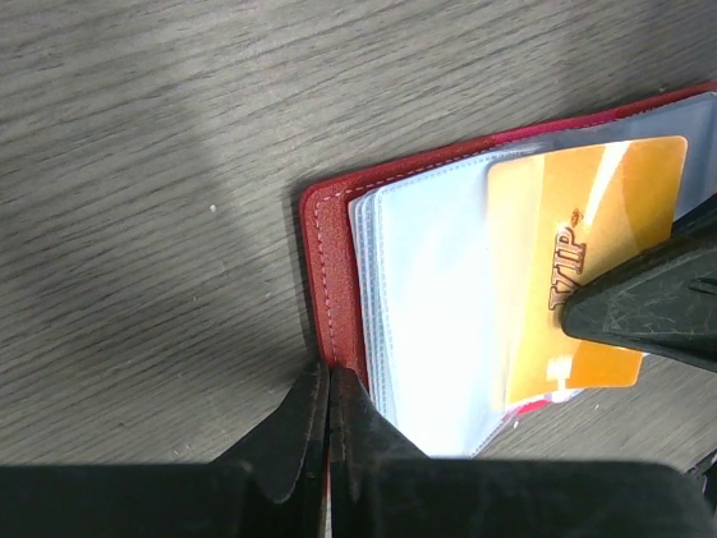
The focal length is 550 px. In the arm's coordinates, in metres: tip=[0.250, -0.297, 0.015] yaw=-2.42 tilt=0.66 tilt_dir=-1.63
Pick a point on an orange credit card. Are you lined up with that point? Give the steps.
Orange credit card: pixel (574, 256)
Where the gripper would land if lowered vertically: (318, 370)
Error right in the picture ≈ 0.081 m
Error up in the picture ≈ 0.025 m
Picture right, in the arm's axes = (cos(yaw), sin(yaw)) = (cos(-2.42), sin(-2.42)) = (-0.751, -0.661)
Picture up, in the arm's axes = (-sin(yaw), cos(yaw)) = (0.661, -0.751)
Move = error right * picture right + error up * picture up = 0.081 * (-0.751, -0.661) + 0.025 * (0.661, -0.751) = (-0.044, -0.072) m
Target = tip + move = (0.250, -0.297) + (-0.044, -0.072) = (0.206, -0.369) m
Length of the move = sqrt((-0.044)^2 + (-0.072)^2) = 0.084 m
Lined up (within 0.02 m)? 0.084 >= 0.02, so no
